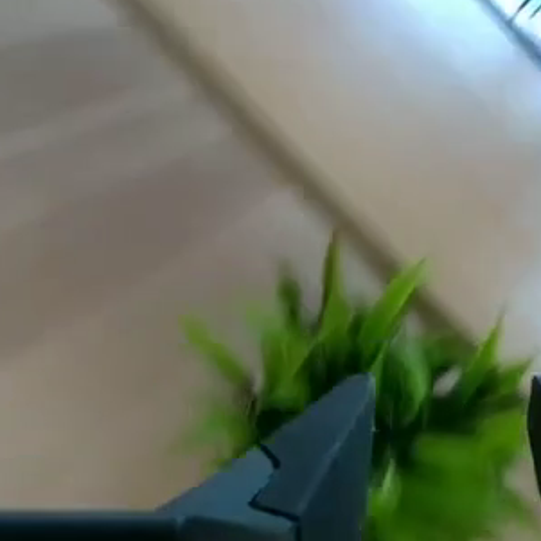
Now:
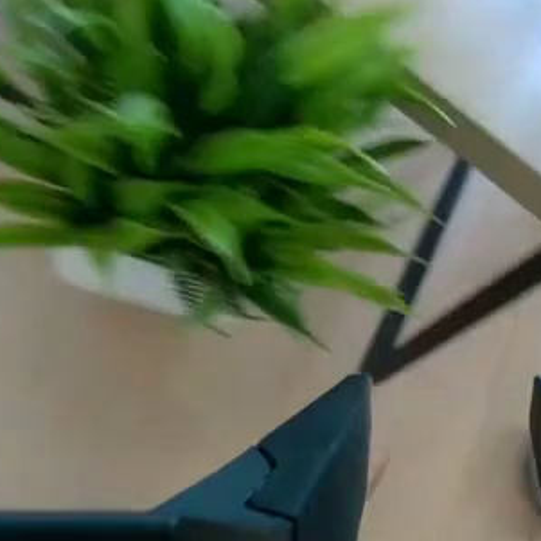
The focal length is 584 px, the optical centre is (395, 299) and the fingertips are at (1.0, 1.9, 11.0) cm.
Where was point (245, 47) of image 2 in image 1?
[428, 379]
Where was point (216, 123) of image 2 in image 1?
[409, 431]
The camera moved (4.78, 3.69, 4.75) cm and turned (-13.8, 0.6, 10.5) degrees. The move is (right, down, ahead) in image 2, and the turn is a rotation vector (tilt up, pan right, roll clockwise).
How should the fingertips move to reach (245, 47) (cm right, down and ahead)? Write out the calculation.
In image 1: (428, 379)
Lens distortion: small
Without the rotation = (428, 379) rotated by (13.8, -0.6, -10.5) degrees = (423, 232)
Parallax in y = 232 − 47 = 185 px
Pixels from centre = 232 − 299 = -67 px
Depth = (focal length × move down − pixels from centre × move ahead) / parallax = (584 × 3.69 − (-67) × 4.75) / 185 = (2154.96 − (-318.25)) / 185 = 2473.21 / 185 = 13.4 cm
Right of the camera = (x − centre x) × depth / focal length = (245 − 395) × 13.4 / 584 = -3.4 cm
Down from the camera = (y − centre y) × depth / focal length = (47 − 299) × 13.4 / 584 = -5.8 cm
Offset = (right, down, depth) − fingertips = (-3.4, -5.8, 13.4) − (1.0, 1.9, 11.0) = (-4.4, -7.7, 2.4) cm
Between the fingers? no
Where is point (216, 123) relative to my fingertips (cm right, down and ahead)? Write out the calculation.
In image 1: (409, 431)
Lens distortion: small
Without the rotation = (409, 431) rotated by (13.8, -0.6, -10.5) degrees = (413, 285)
Parallax in x = 413 − 216 = 197 px
Pixels from centre = 413 − 395 = 18 px
Depth = (focal length × move right − pixels from centre × move ahead) / parallax = (584 × 4.78 − 18 × 4.75) / 197 = (2791.52 − 85.5) / 197 = 2706.02 / 197 = 13.7 cm
Right of the camera = (x − centre x) × depth / focal length = (216 − 395) × 13.7 / 584 = -4.2 cm
Down from the camera = (y − centre y) × depth / focal length = (123 − 299) × 13.7 / 584 = -4.1 cm
Offset = (right, down, depth) − fingertips = (-4.2, -4.1, 13.7) − (1.0, 1.9, 11.0) = (-5.2, -6.0, 2.7) cm
Between the fingers? no
